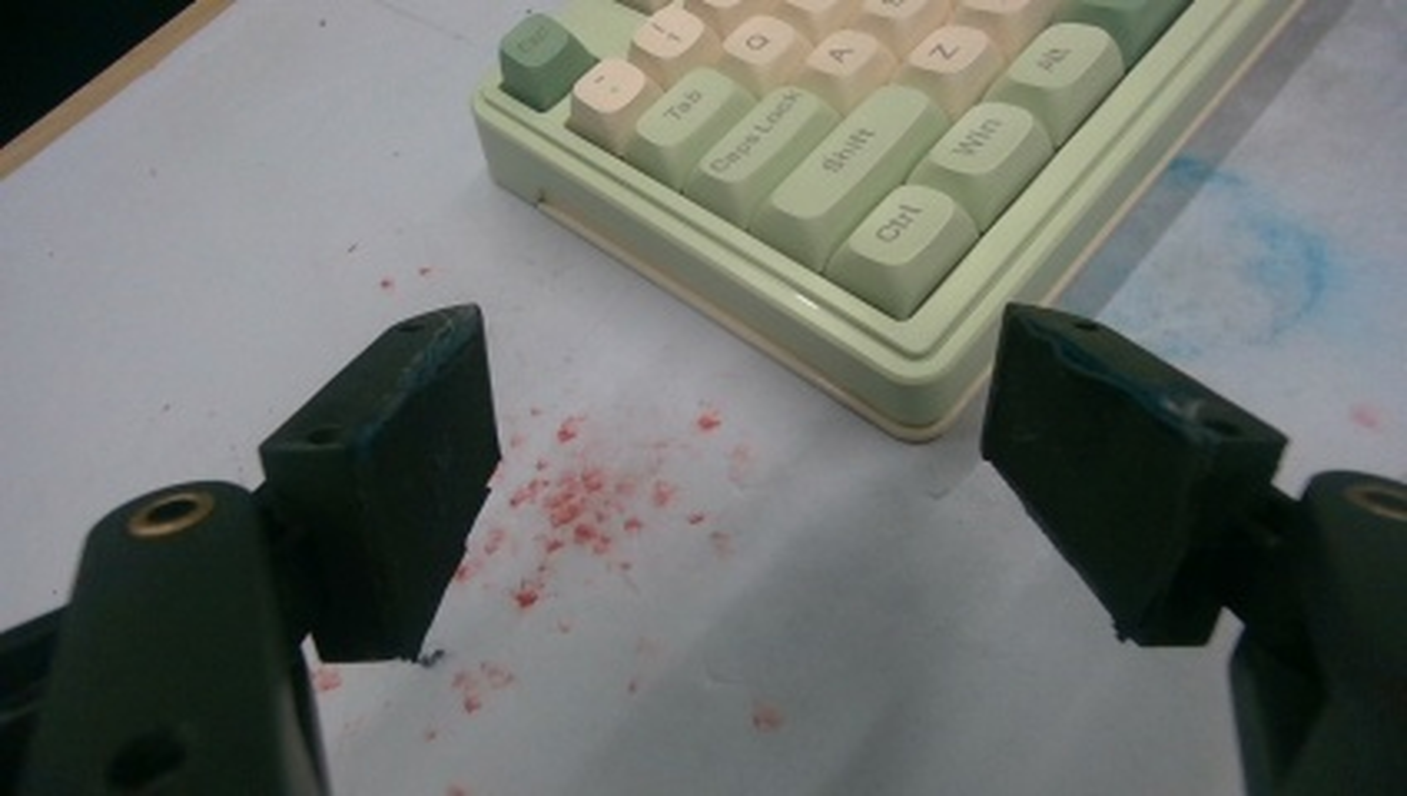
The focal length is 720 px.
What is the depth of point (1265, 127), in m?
0.147
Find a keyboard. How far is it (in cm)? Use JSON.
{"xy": [861, 167], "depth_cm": 13.2}
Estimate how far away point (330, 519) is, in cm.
7.3
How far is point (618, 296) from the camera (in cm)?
17.5
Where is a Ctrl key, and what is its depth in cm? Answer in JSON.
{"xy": [917, 237], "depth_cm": 12.3}
